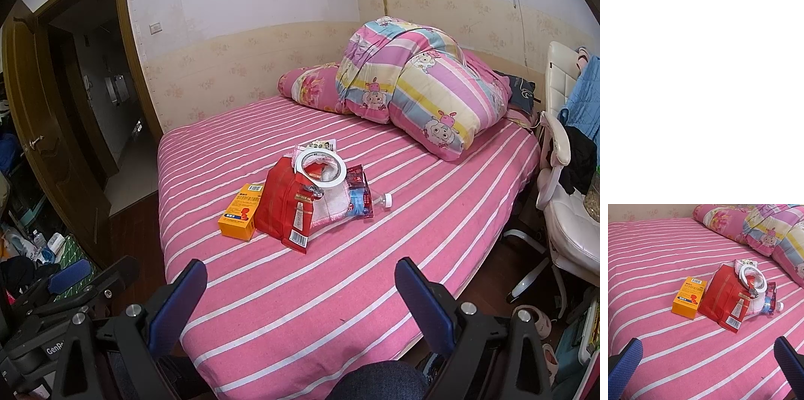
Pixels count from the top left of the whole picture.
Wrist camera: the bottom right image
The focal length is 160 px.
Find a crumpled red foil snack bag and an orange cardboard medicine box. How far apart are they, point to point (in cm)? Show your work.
Crumpled red foil snack bag: pixel (727, 298), depth ≈ 45.0 cm
Orange cardboard medicine box: pixel (689, 297), depth ≈ 47.1 cm
Gap across the image ≈ 10.8 cm
Depth gap = 47.1 - 45.0 = 2.1 cm
Total distance = √(gap across the image² + depth gap²) = √(10.8² + 2.1²) = 11.0 cm
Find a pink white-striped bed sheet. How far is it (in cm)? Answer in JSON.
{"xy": [663, 270], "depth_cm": 63.5}
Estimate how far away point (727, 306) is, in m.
0.453
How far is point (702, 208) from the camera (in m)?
1.270
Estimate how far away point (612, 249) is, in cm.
72.8
